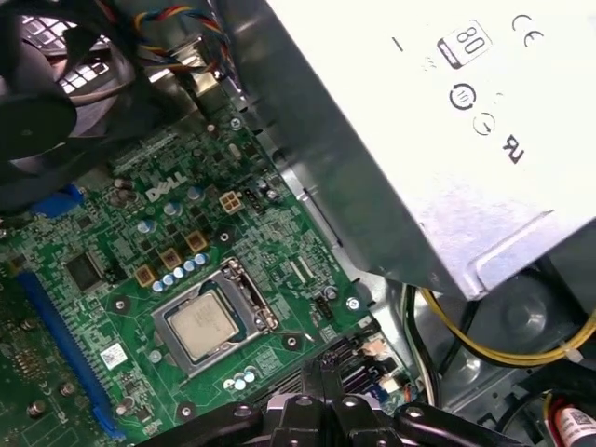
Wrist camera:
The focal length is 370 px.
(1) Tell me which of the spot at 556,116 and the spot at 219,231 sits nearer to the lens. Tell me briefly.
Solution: The spot at 556,116, it seems.
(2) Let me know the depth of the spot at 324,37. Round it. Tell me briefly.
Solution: Depth: 9cm.
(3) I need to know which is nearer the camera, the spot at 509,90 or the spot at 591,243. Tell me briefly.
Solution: The spot at 509,90, it seems.
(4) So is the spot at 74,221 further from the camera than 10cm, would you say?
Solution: Yep
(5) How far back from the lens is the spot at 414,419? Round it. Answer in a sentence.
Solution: It's roughly 9cm from the lens.
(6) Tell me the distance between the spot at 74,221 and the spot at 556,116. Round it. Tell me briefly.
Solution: Estimated: 24cm.
